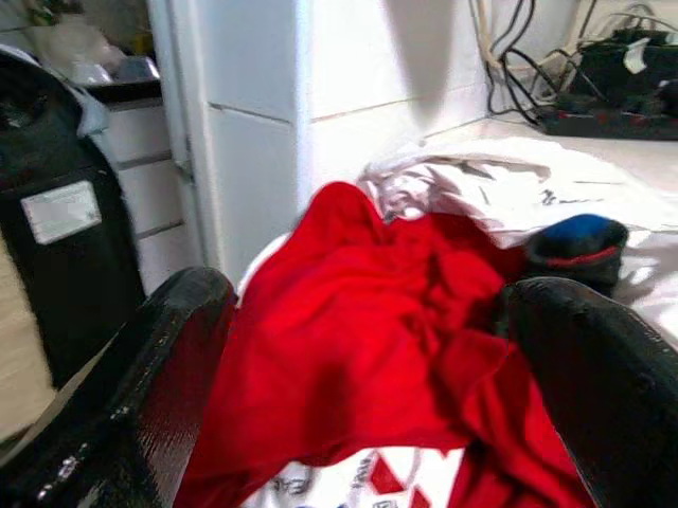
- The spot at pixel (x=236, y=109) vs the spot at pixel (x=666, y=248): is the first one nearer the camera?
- No
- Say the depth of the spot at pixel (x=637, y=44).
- 68.1 cm
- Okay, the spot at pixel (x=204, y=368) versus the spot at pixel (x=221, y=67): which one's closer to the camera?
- The spot at pixel (x=204, y=368)
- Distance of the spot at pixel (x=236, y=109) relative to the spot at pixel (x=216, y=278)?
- 38.1 cm
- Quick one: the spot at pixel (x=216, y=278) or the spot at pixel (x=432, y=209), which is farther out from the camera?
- The spot at pixel (x=432, y=209)
